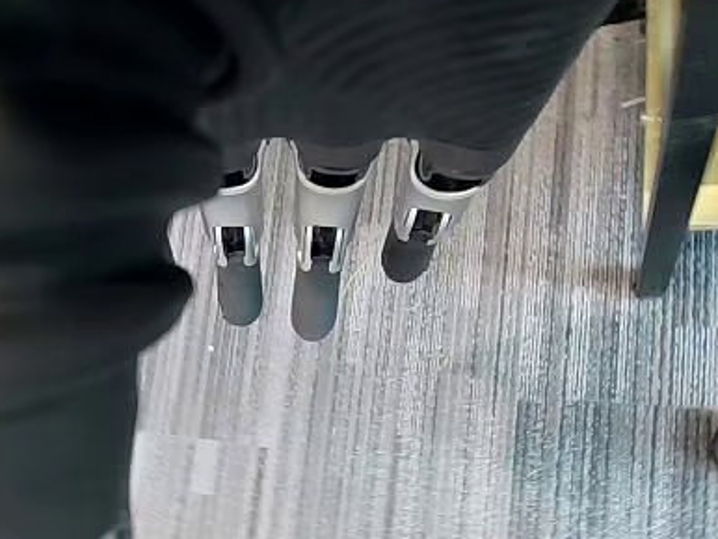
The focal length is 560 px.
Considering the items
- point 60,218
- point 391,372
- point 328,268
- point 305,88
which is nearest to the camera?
point 60,218

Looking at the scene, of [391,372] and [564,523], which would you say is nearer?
[564,523]

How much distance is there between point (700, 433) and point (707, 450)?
15 mm

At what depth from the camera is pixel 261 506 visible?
0.616 metres

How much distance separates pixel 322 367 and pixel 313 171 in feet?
1.759

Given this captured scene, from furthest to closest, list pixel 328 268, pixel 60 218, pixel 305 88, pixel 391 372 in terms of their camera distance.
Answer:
pixel 391 372 > pixel 328 268 > pixel 305 88 > pixel 60 218

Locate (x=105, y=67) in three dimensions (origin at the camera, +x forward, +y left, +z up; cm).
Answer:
(4.3, 2.0, 1.6)

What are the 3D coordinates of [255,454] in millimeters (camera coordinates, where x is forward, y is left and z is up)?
(638, 122, -220)

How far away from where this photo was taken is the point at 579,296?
596 millimetres

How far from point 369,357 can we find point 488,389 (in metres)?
0.130

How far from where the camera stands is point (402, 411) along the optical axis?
0.605 metres

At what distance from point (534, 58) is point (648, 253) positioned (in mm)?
429

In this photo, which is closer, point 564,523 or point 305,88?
point 305,88

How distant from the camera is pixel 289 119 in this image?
0.250 feet

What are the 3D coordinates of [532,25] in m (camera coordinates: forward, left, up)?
(0.068, -0.018, 0.026)

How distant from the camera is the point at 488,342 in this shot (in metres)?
0.605

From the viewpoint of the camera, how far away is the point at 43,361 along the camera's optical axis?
46 mm

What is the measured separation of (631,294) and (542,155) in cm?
17.3

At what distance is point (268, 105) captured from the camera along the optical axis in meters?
0.071

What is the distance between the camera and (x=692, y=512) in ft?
1.706

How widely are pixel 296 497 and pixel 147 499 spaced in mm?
213

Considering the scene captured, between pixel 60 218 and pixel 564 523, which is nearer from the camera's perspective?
pixel 60 218

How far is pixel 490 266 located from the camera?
62.9 centimetres
